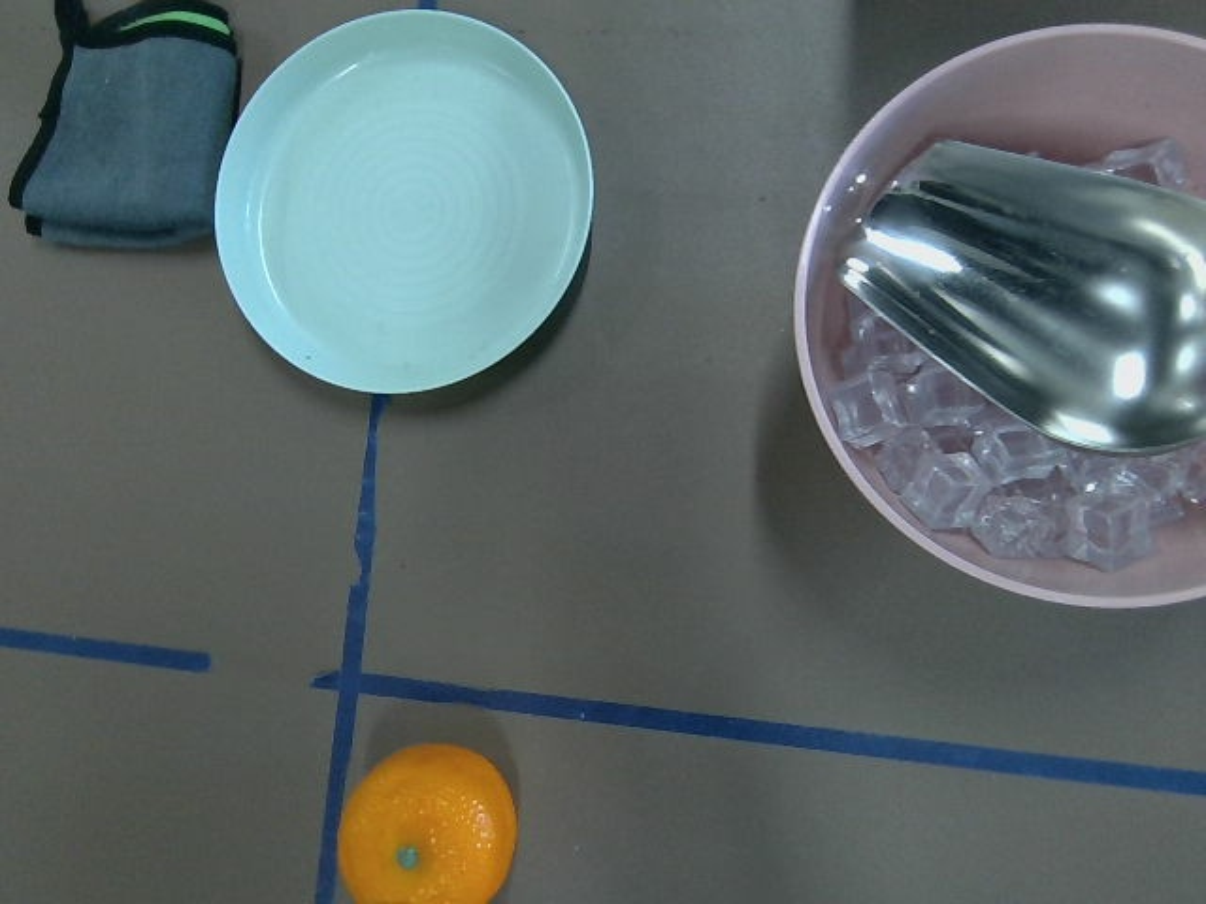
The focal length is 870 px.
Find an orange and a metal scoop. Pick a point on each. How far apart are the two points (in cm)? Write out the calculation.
Orange: at (428, 825), depth ≈ 35.6 cm
Metal scoop: at (1054, 283), depth ≈ 32.0 cm
Offset in the image plane ≈ 32.1 cm
Depth offset = 35.6 - 32.0 = 3.6 cm
Straight-line distance = √(offset in the image plane² + depth offset²) = √(32.1² + 3.6²) = 32.3 cm
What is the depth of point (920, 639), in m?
0.386
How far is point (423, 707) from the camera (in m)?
0.414
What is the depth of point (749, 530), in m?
0.400
